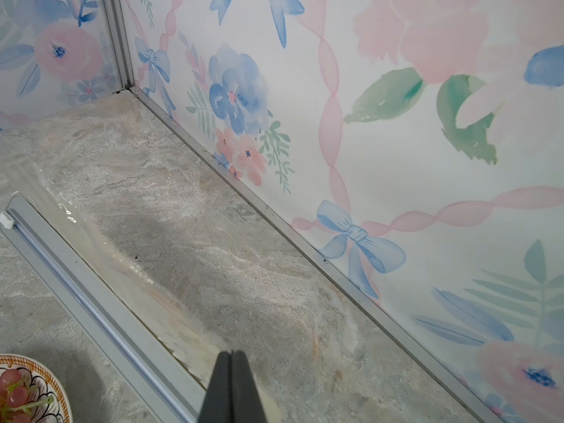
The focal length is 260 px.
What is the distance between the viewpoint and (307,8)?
0.328 m

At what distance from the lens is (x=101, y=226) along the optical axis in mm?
398

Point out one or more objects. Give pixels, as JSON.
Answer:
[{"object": "film", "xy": [52, 188]}, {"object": "small white slider", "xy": [5, 220]}]

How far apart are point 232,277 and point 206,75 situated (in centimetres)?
35.4

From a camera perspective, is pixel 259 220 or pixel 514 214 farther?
pixel 259 220

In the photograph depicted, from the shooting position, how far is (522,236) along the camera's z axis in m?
0.312

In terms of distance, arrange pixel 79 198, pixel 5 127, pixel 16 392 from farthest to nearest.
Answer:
pixel 5 127, pixel 79 198, pixel 16 392

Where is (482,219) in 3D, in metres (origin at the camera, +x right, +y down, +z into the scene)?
(0.214, 0.009, 0.327)

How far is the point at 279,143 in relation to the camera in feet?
1.475

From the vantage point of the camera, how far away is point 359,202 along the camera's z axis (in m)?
0.410

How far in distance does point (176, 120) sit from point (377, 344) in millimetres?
599

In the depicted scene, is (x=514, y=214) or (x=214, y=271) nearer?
(x=514, y=214)

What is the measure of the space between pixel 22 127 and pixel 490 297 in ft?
2.778

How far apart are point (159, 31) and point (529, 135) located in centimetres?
59.8

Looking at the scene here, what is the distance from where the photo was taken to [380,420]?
1.208ft

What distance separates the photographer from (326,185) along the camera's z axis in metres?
0.432

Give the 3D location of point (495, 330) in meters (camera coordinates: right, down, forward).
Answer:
(0.262, 0.141, 0.375)

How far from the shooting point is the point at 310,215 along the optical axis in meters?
0.481
